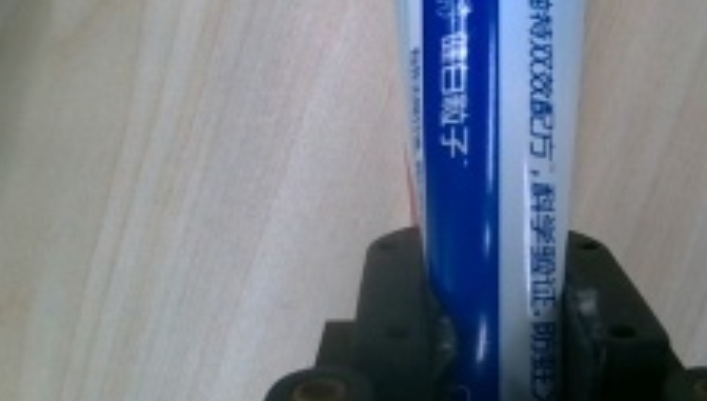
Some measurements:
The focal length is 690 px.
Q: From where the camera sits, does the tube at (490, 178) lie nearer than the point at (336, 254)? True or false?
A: true
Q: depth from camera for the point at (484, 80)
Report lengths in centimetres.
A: 8.4
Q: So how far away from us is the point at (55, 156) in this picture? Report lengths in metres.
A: 0.171
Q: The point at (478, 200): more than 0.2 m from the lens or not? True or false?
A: false
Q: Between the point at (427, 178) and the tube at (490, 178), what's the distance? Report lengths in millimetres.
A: 8
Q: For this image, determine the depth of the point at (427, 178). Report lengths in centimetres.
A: 8.8
